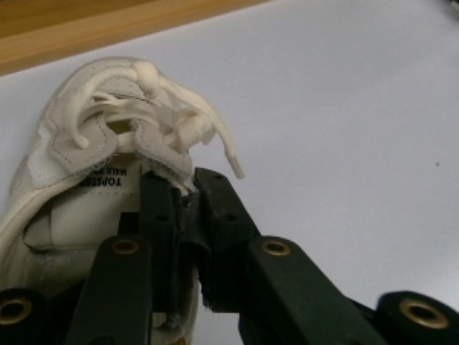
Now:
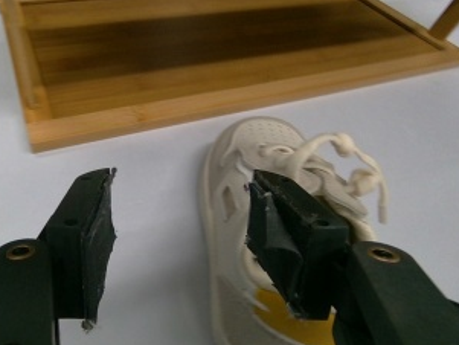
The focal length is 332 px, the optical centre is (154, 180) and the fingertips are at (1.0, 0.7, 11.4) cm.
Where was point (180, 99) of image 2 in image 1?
[29, 35]
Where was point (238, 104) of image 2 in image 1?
[107, 35]
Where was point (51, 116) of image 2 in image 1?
out of view
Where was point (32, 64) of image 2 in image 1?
out of view
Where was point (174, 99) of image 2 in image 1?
[20, 35]
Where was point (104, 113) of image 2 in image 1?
out of view
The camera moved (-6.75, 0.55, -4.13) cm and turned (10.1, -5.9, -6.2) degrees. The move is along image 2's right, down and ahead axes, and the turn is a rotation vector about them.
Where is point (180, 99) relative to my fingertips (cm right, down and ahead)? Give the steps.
Match in image 1: (29, 35)
Lens distortion: small
Without the rotation = (29, 35) rotated by (-10.1, 5.9, 6.2) degrees = (85, 94)
Parallax in x = 85 - 180 = -95 px
Pixels from centre = 85 - 154 = -69 px
Depth = (focal length * move right - pixels from centre * move ahead) / parallax = (332 * (-6.75) - (-69) * (-4.13)) / (-95) = (-2241 - 284.97) / (-95) = -2525.97 / (-95) = 26.6 cm
Right of the camera = (x - centre x) * depth / focal length = (180 - 154) * 26.6 / 332 = 2.1 cm
Down from the camera = (y - centre y) * depth / focal length = (99 - 180) * 26.6 / 332 = -6.5 cm
From the fingertips = (right, down, depth) - fingertips = (2.1, -6.5, 26.6) - (1.0, 0.7, 11.4) = (1.1, -7.2, 15.2) cm
Between the fingers? no
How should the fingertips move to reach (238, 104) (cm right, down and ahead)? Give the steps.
Match in image 1: (107, 35)
Lens distortion: small
Without the rotation = (107, 35) rotated by (-10.1, 5.9, 6.2) degrees = (155, 99)
Parallax in x = 155 - 238 = -83 px
Pixels from centre = 155 - 154 = 1 px
Depth = (focal length * move right - pixels from centre * move ahead) / parallax = (332 * (-6.75) - 1 * (-4.13)) / (-83) = (-2241 - (-4.13)) / (-83) = -2236.87 / (-83) = 27.0 cm
Right of the camera = (x - centre x) * depth / focal length = (238 - 154) * 27.0 / 332 = 6.8 cm
Down from the camera = (y - centre y) * depth / focal length = (104 - 180) * 27.0 / 332 = -6.2 cm
From the fingertips = (right, down, depth) - fingertips = (6.8, -6.2, 27.0) - (1.0, 0.7, 11.4) = (5.8, -6.9, 15.6) cm
Between the fingers? no
